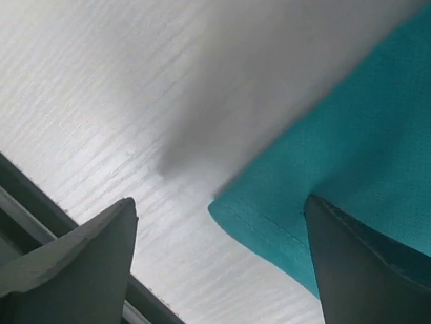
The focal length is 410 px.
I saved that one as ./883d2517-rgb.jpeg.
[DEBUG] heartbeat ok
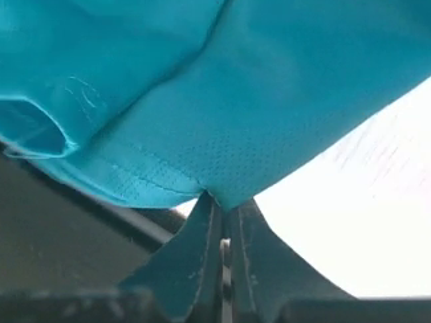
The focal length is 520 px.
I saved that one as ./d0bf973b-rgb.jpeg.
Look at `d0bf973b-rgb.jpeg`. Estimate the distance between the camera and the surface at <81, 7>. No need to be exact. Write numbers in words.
One hundred ninety-one millimetres.
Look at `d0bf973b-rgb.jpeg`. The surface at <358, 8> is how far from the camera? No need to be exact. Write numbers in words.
One hundred eighty millimetres.
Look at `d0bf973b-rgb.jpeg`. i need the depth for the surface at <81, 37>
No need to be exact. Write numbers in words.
One hundred eighty-six millimetres.
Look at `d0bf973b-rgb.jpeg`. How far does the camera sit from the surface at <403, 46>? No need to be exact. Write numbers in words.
One hundred seventy-nine millimetres.
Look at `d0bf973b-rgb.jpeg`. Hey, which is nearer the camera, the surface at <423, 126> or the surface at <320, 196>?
The surface at <423, 126>.
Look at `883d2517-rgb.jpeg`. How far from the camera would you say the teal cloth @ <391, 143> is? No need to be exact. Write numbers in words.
One hundred twenty-seven millimetres.
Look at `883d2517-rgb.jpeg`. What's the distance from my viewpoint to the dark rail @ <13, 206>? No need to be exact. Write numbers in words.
One hundred eighty-six millimetres.
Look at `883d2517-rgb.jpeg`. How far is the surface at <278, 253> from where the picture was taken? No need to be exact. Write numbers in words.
One hundred fifty-nine millimetres.
